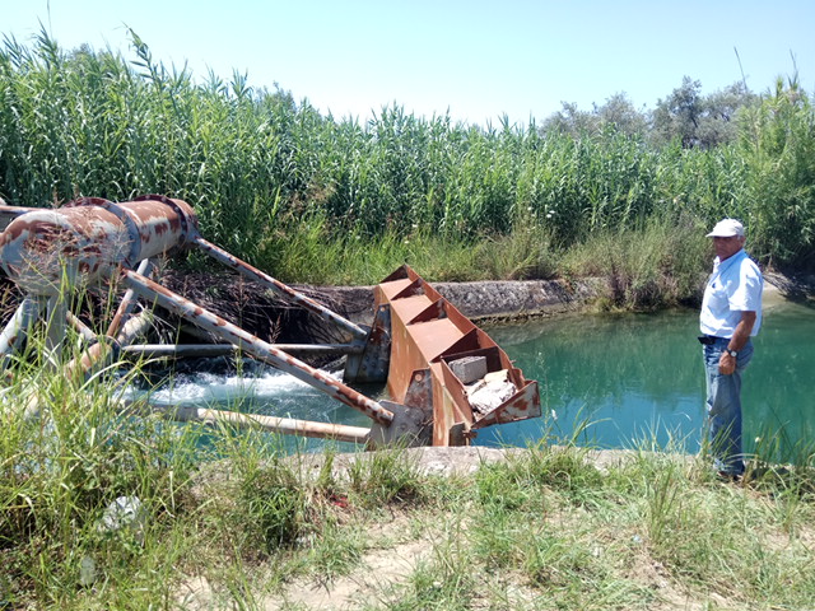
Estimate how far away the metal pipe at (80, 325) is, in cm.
462.7
